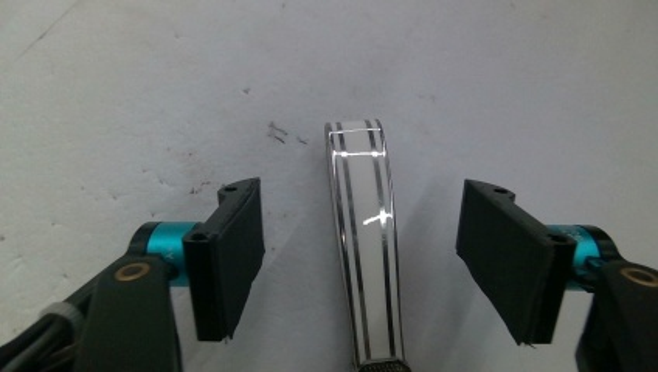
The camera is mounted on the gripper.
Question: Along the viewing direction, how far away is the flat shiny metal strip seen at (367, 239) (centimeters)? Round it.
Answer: 9 centimeters

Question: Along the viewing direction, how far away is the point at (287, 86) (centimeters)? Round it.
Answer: 13 centimeters

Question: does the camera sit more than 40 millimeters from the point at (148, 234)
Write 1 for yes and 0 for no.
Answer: 1

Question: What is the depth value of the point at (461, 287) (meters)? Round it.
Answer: 0.11 meters

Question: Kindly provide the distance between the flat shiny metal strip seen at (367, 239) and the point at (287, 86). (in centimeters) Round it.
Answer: 7 centimeters

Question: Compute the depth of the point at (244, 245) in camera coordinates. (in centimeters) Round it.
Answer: 8 centimeters

